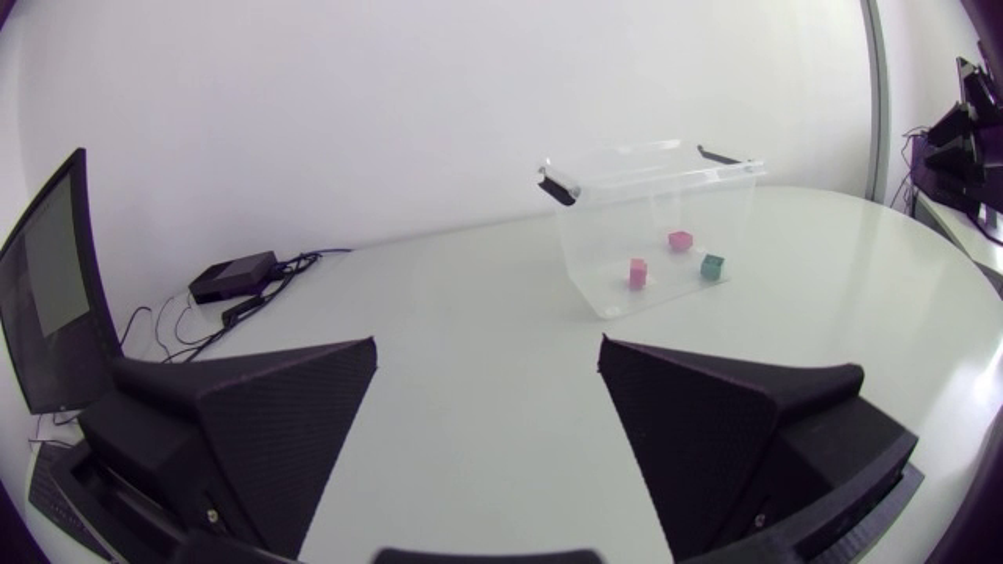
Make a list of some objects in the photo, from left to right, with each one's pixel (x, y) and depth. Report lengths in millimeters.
1. pink block: [638, 268]; 390 mm
2. clear plastic bin: [646, 226]; 356 mm
3. pink block: [682, 240]; 379 mm
4. green block: [712, 265]; 415 mm

